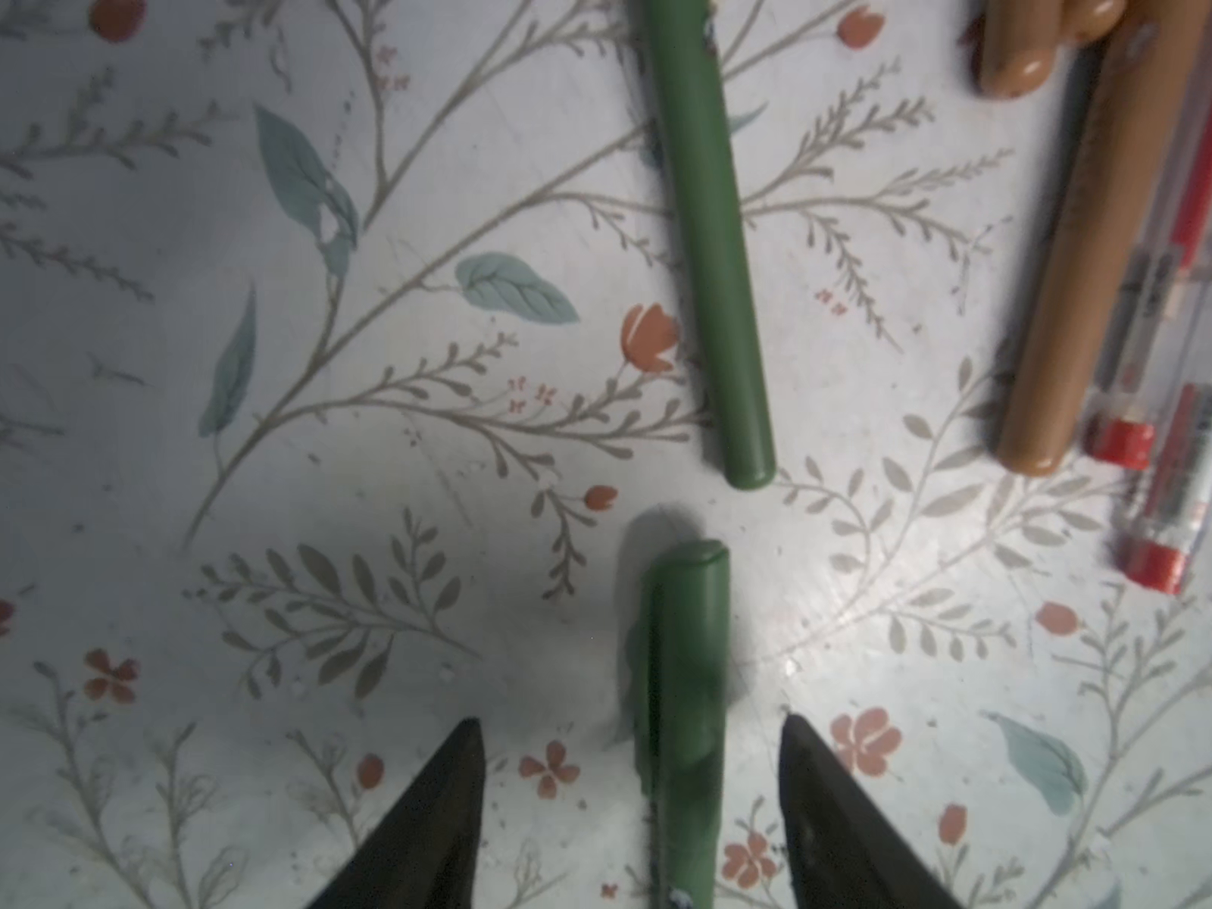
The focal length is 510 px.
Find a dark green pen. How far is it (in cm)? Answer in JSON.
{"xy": [736, 345], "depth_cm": 8.9}
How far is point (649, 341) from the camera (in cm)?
9.6
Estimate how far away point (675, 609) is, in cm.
9.4
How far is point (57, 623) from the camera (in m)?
0.101
